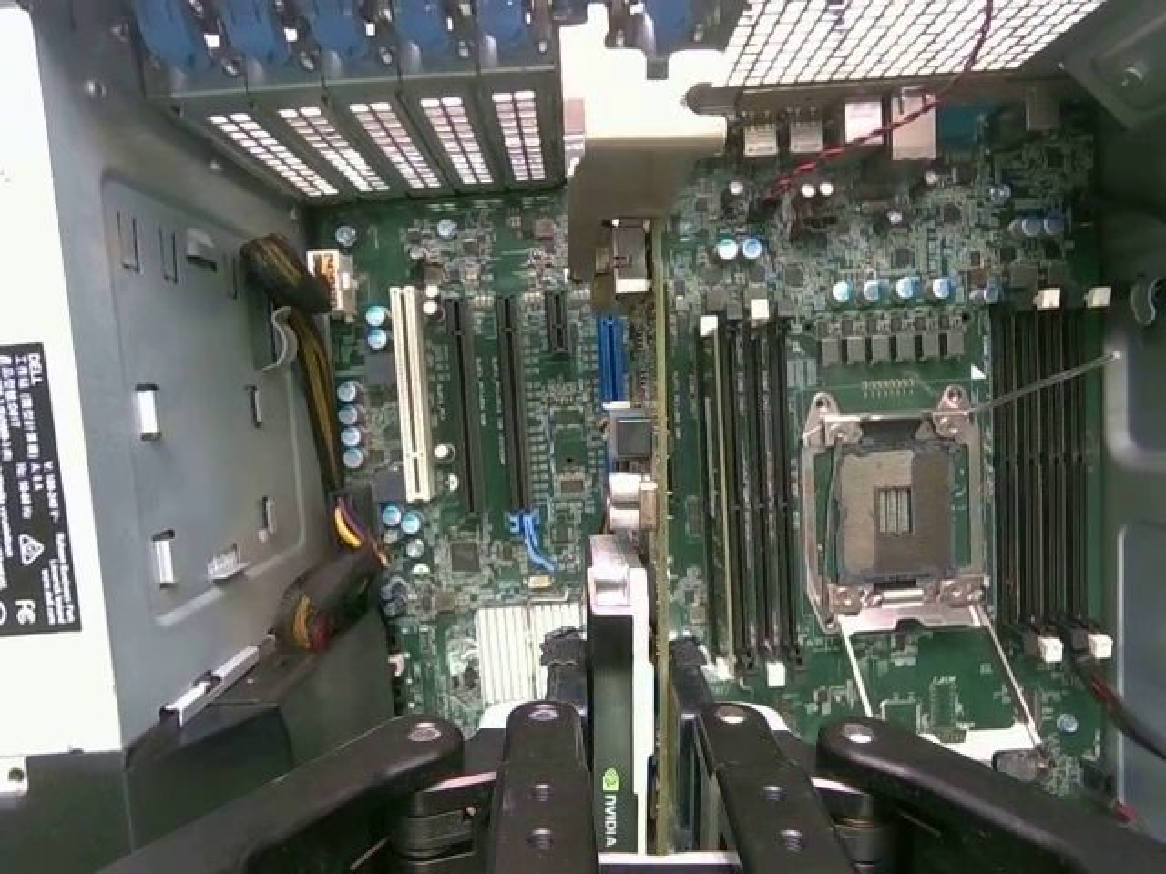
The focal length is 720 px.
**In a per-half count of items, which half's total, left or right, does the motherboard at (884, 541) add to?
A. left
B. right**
B

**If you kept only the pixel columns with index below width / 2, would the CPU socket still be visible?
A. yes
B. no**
B

